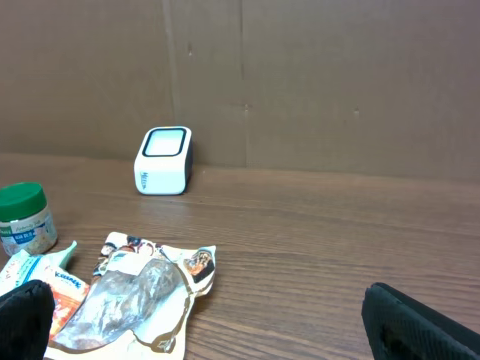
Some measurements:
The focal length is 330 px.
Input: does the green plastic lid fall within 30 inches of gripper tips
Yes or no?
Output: yes
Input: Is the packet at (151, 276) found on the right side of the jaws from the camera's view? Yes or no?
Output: no
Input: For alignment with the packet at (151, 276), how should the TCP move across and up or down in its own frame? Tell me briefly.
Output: It's 2.5 inches left and 6.4 inches down.
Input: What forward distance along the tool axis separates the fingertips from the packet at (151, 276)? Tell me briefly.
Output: About 7.6 inches along the axis.
